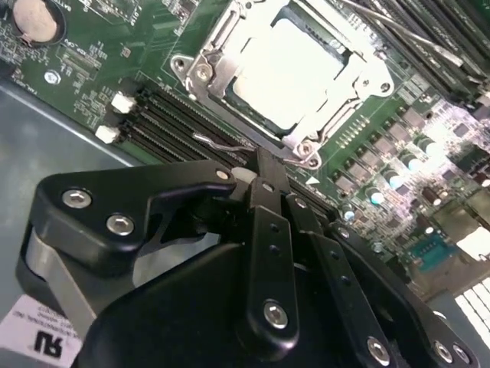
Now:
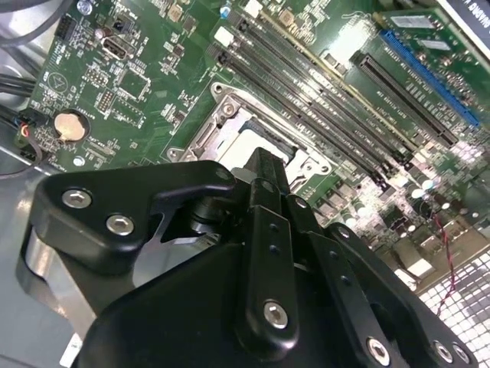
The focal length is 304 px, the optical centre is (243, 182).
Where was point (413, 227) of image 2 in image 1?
out of view
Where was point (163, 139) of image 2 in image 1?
[166, 43]
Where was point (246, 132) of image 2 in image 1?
[283, 23]
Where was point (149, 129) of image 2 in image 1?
[146, 27]
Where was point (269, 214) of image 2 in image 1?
on the gripper
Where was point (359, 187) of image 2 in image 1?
[429, 116]
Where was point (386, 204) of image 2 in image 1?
[462, 142]
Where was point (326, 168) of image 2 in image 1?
[387, 86]
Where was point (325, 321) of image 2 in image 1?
on the gripper
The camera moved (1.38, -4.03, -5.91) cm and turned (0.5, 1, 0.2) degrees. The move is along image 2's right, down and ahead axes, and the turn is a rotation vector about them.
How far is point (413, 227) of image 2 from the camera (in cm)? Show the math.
In image 1: out of view, so can't triangulate
Depth by eye ≈ 23.6 cm
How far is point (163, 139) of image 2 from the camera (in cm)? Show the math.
In image 1: (166, 43)
Lens distortion: small
Corrected for the turn = (166, 43) rotated by (-0.5, -1, -0.2) degrees = (160, 46)
Disparity in y = 46 − 139 = -93 px
Pixels from centre = 46 − 182 = -136 px
Depth = (focal length × move down − pixels from centre × move ahead) ÷ disparity = (304 × (-4.03) − (-136) × (-5.91)) ÷ (-93) = (-1225.12 − 803.76) ÷ (-93) = -2028.88 ÷ (-93) = 21.8 cm
